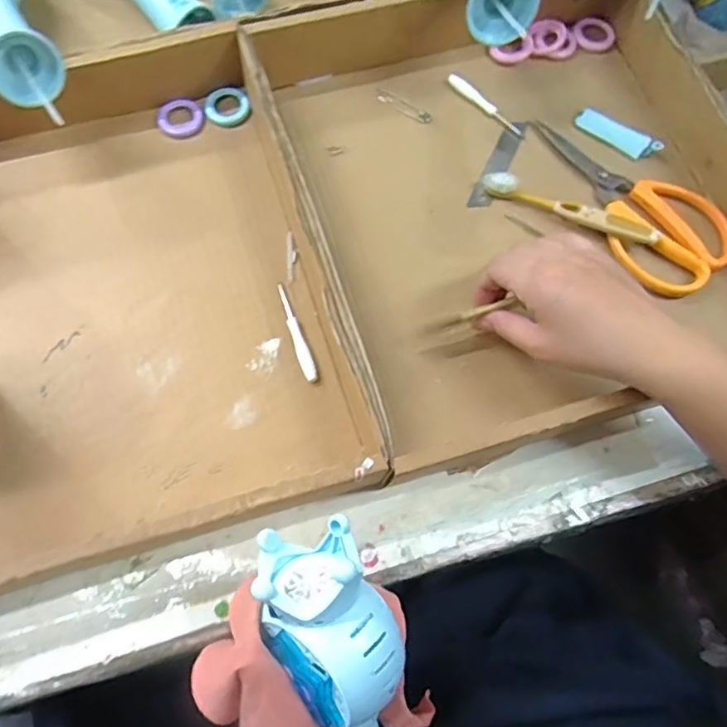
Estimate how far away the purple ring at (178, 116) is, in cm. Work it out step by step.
Edges: (156, 119), (205, 119)
True span parallel to the image plane ≈ 4.2 cm
Span in pixels = 205 − 156 = 49 px
Focal length ≈ 560 px
Depth = focal length × true span / span in pixels = 560 × 4.2 / 49 = 48.0 cm
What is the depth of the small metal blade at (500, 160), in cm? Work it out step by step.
Edges: (519, 123), (476, 208)
True span parallel to the image plane ≈ 8.0 cm
Span in pixels = √((519 − 476)² + (208 − 123)²) = 95 px
Depth = focal length × true span / span in pixels = 560 × 8.0 / 95 = 47.2 cm
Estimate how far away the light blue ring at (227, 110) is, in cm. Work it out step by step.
Edges: (203, 107), (251, 107)
True span parallel to the image plane ≈ 4.2 cm
Span in pixels = 251 − 203 = 48 px
Depth = focal length × true span / span in pixels = 560 × 4.2 / 48 = 49.0 cm
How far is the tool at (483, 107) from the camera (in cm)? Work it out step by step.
Edges: (447, 76), (523, 135)
True span parallel to the image plane ≈ 8.3 cm
Span in pixels = √((523 − 447)² + (135 − 76)²) = 96 px
Depth = focal length × true span / span in pixels = 560 × 8.3 / 96 = 48.4 cm
